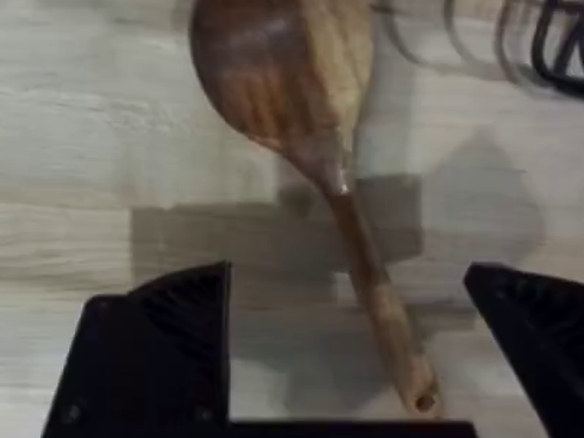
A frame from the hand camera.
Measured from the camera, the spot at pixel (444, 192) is 247 millimetres away.
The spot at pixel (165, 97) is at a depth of 208 millimetres.
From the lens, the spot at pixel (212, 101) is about 204 millimetres away.
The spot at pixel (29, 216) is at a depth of 209 millimetres.
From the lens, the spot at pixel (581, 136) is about 253 millimetres away.
